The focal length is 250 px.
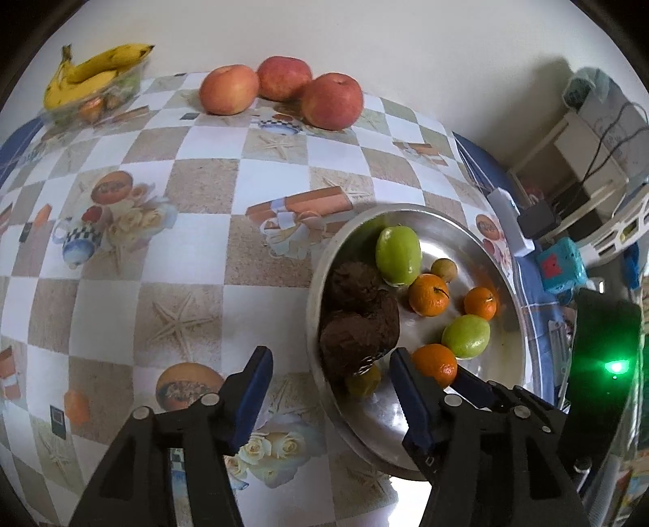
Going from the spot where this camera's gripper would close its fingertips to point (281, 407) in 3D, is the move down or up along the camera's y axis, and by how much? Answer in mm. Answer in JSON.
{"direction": "down", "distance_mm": 47}

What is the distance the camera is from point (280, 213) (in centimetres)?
20.2

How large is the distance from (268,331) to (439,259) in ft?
0.55

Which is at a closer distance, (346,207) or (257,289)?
(257,289)

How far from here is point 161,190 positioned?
0.17 m

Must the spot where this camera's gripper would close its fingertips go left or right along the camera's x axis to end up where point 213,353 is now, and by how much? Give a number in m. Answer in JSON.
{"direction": "left", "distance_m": 0.077}

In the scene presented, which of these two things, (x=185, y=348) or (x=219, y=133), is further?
(x=219, y=133)

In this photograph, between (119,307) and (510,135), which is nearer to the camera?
(119,307)

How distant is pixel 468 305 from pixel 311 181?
194 mm

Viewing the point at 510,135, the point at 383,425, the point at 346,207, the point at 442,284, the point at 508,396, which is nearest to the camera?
the point at 508,396

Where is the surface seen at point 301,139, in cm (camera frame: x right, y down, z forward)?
(-3.0, -16.2, 24.3)

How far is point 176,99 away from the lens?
226 millimetres

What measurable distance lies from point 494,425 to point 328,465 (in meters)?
0.12

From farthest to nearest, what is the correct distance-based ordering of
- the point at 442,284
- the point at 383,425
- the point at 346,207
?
the point at 346,207 → the point at 442,284 → the point at 383,425

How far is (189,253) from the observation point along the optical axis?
16.7 centimetres

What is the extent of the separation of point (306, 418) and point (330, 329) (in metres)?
0.07

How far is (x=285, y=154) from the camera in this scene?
22.4 cm

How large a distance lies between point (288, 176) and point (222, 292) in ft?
0.41

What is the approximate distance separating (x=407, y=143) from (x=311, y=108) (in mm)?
166

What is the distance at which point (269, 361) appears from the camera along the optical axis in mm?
110

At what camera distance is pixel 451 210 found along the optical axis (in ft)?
0.90

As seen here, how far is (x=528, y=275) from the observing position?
302 millimetres

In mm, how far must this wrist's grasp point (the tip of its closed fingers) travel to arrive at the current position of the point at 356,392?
48

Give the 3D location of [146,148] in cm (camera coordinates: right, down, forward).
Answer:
(-19.2, -14.4, 18.0)

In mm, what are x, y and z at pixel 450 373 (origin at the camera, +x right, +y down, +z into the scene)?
(89, 64, 159)

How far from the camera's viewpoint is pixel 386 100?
1.137 feet

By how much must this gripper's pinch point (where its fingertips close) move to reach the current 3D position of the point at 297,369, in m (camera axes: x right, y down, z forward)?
(-0.021, 0.023, 0.033)
